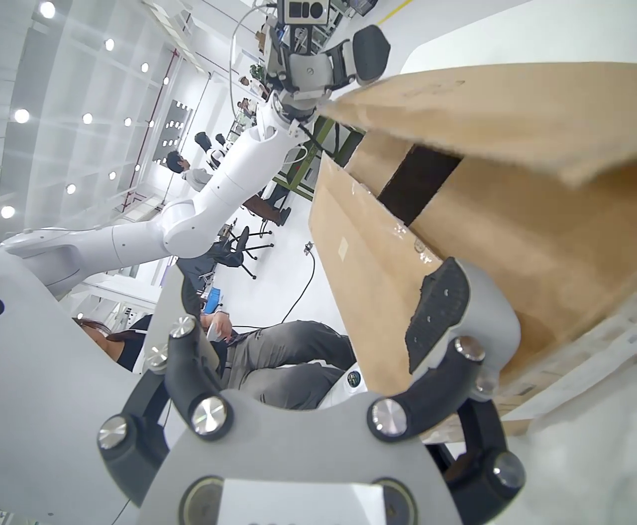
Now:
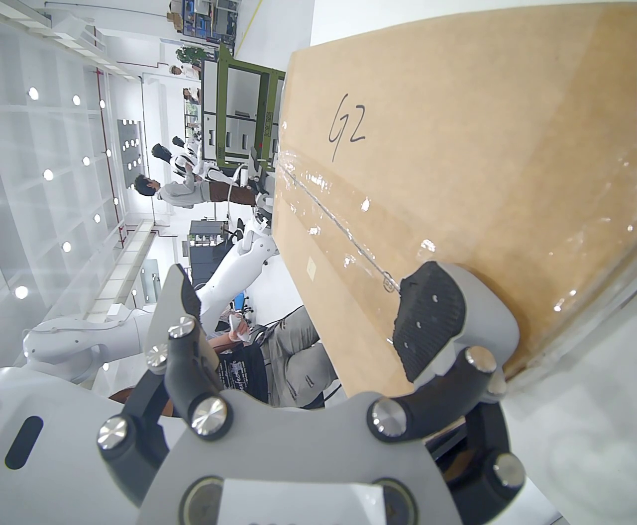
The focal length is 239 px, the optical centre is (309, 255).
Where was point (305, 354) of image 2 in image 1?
[268, 373]
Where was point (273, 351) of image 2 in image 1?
[239, 357]
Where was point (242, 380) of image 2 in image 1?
hidden
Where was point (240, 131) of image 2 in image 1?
hidden
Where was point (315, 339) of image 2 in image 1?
[286, 359]
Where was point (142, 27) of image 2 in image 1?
[230, 34]
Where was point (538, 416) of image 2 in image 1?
[532, 463]
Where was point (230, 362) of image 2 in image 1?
hidden
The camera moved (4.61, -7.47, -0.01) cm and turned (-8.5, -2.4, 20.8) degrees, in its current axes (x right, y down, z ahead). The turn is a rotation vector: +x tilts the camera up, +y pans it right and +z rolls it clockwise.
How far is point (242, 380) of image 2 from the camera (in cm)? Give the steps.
Same point in image 1: hidden, so can't triangulate
Estimated depth ≈ 102.3 cm
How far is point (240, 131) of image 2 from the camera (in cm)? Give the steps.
Same point in image 1: hidden, so can't triangulate
Estimated depth ≈ 183.9 cm
